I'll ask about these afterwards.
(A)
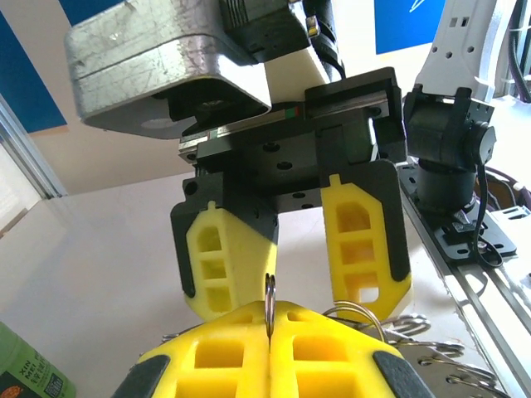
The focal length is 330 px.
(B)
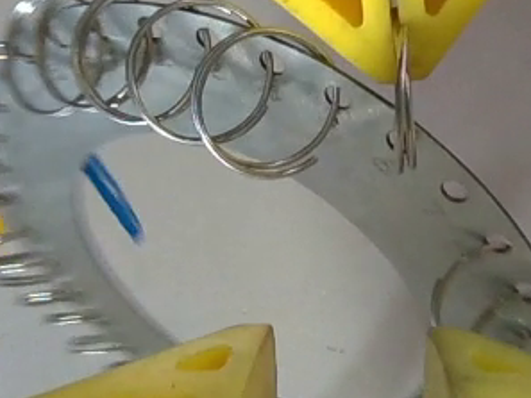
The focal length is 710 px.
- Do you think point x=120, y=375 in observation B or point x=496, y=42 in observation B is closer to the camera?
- Point x=120, y=375 in observation B.
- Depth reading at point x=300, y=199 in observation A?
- 165 millimetres.
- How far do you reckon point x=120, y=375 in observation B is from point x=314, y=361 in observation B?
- 228 millimetres.
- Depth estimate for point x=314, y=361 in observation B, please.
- 301 millimetres.
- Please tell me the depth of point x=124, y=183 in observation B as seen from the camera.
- 329 millimetres.
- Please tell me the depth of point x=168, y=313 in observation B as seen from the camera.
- 302 millimetres.
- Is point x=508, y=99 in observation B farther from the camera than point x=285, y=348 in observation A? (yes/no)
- Yes.
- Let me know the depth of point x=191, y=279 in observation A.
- 130 millimetres.
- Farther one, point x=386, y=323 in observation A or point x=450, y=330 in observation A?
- Point x=450, y=330 in observation A.
